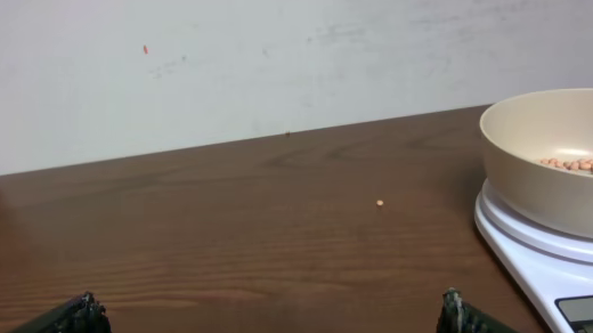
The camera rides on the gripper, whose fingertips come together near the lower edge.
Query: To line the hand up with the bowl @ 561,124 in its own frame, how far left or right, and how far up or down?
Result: right: 27.0 cm; down: 2.4 cm
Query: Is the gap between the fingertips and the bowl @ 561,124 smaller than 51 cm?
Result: yes
